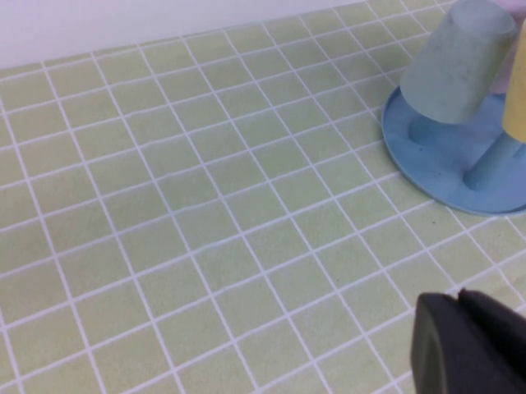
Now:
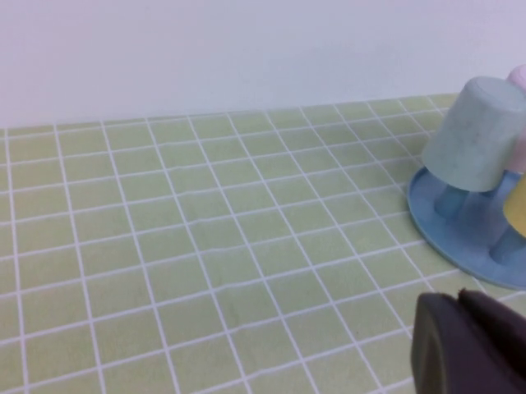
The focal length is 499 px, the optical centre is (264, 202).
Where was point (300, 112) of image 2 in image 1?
[262, 28]
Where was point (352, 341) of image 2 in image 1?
[333, 290]
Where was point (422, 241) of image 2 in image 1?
[396, 173]
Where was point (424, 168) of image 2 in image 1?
[398, 89]
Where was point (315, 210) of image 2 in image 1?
[287, 149]
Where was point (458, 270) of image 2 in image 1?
[432, 201]
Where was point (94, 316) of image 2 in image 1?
[73, 295]
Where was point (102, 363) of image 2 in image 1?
[90, 344]
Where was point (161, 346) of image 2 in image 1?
[147, 319]
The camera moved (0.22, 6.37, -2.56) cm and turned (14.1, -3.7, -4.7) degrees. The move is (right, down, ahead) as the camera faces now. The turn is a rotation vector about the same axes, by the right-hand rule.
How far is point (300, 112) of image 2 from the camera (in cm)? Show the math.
In image 1: (262, 28)
Lens distortion: small
With the camera's turn undone = (262, 28) rotated by (-14.1, 3.7, 4.7) degrees = (302, 159)
Disparity in y = 159 − 112 = 47 px
Pixels from centre = 159 − 202 = -43 px
Depth = (focal length × move down − pixels from centre × move ahead) / disparity = (499 × 6.37 − (-43) × (-2.56)) / 47 = (3178.63 − 110.08) / 47 = 3068.55 / 47 = 65.3 cm
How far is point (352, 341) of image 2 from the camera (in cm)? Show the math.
In image 1: (333, 290)
Lens distortion: small
With the camera's turn undone = (333, 290) rotated by (-14.1, 3.7, 4.7) degrees = (360, 434)
Disparity in y = 434 − 341 = 93 px
Pixels from centre = 434 − 202 = 232 px
Depth = (focal length × move down − pixels from centre × move ahead) / disparity = (499 × 6.37 − 232 × (-2.56)) / 93 = (3178.63 − (-593.92)) / 93 = 3772.55 / 93 = 40.6 cm
